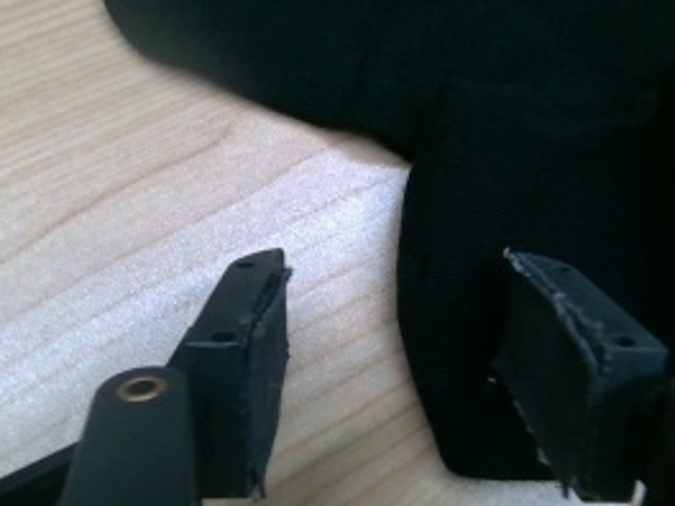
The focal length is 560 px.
depth at the sock at (x=591, y=136) (mm) = 130
the spot at pixel (x=264, y=77) observed depth (mm) = 135
Euclidean distance the sock at (x=591, y=136) to the spot at pixel (x=456, y=52) (mm) = 39
closer to camera (the spot at pixel (x=269, y=254) vs the spot at pixel (x=456, y=52)) = spot at pixel (x=269, y=254)
the spot at pixel (x=479, y=318) depth (mm) = 101
